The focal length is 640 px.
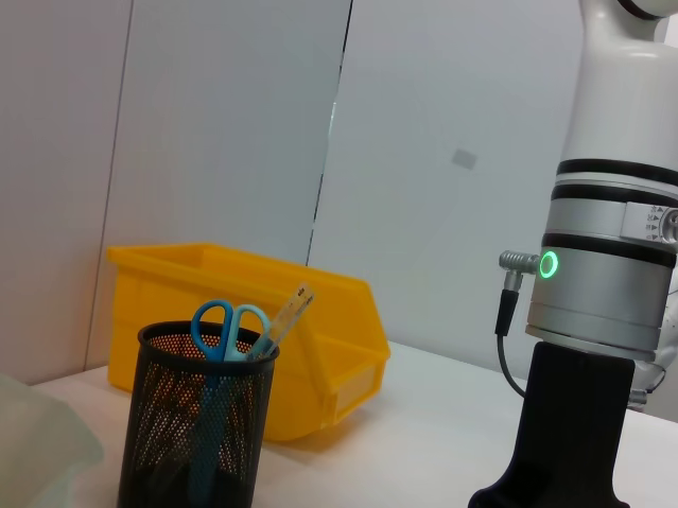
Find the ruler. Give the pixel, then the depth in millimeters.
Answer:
[289, 316], 377 millimeters

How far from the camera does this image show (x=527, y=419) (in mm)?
330

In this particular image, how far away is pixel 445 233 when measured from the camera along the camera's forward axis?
2.844 feet

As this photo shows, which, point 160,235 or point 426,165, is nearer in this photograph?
point 160,235

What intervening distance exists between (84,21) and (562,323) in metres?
0.424

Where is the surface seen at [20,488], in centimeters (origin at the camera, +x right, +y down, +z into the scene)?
(-17.0, 12.5, 34.5)

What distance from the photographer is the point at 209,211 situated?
0.706 meters

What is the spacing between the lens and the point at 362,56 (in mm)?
896

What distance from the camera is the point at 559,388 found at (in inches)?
12.49

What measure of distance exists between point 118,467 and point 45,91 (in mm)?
282

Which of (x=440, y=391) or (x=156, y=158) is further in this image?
(x=440, y=391)

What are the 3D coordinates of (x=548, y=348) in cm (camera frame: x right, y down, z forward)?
(10.4, 4.7, 32.4)

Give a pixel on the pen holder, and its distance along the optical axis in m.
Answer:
(197, 423), 0.354 m

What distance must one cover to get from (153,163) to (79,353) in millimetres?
187

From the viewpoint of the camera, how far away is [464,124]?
0.851 metres

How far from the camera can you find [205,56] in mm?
648

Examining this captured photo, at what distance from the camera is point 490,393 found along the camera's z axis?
72.9 centimetres

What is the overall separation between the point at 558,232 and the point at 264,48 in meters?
0.509

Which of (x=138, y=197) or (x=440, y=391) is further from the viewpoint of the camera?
(x=440, y=391)
